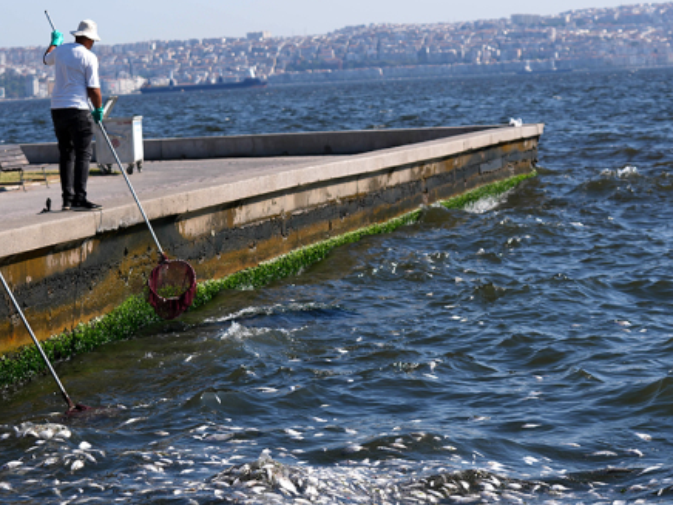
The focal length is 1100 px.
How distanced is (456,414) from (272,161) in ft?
40.7

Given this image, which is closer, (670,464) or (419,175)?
(670,464)

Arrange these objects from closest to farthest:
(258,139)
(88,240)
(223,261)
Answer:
1. (88,240)
2. (223,261)
3. (258,139)

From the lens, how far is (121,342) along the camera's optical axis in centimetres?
1022

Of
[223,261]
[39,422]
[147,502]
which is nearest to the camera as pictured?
[147,502]

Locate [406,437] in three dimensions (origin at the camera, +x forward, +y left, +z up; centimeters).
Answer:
(746, -47, -125)

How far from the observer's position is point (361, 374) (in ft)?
30.5

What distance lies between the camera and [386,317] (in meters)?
11.5

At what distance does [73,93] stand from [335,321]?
3.48 metres

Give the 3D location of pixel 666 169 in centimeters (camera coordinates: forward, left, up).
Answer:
(2557, -741, 187)

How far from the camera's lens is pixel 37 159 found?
21.7 meters

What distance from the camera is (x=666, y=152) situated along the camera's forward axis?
1161 inches

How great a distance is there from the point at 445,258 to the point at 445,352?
4.93m

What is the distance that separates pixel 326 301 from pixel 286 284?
43.7 inches

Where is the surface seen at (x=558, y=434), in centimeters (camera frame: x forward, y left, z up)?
(767, -152, -125)

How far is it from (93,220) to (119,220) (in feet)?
1.63

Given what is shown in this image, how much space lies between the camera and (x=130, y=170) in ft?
58.1

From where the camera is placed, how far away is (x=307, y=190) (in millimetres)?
14844

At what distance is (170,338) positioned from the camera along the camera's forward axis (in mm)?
10345

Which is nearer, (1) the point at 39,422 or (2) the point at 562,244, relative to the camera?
(1) the point at 39,422

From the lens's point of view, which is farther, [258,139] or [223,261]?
[258,139]

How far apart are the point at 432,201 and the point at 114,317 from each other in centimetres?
1010

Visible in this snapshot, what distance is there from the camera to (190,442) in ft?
24.3
